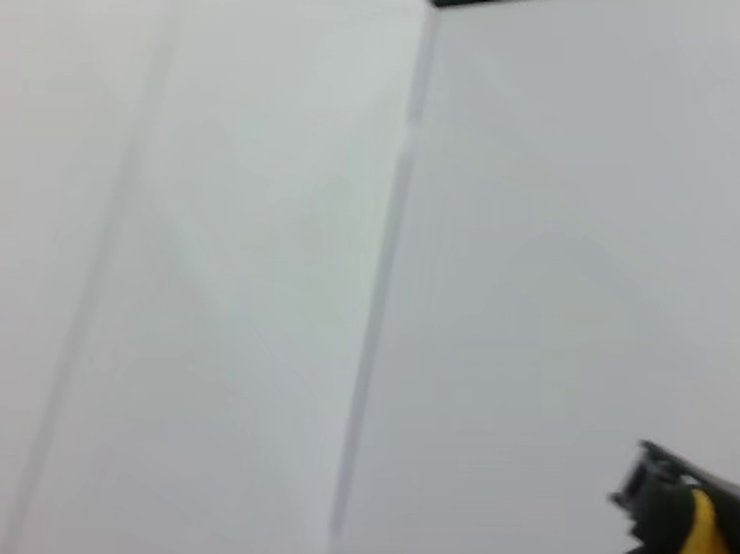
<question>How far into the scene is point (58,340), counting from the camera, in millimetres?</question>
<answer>roughly 681 mm</answer>
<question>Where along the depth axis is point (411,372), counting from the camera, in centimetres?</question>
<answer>roughly 105 cm</answer>
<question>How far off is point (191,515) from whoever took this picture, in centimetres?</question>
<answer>roughly 80 cm</answer>
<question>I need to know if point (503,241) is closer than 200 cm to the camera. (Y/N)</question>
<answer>Y</answer>
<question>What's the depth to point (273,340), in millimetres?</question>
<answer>roughly 902 mm</answer>
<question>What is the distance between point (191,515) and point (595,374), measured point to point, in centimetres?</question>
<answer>roughly 41 cm</answer>
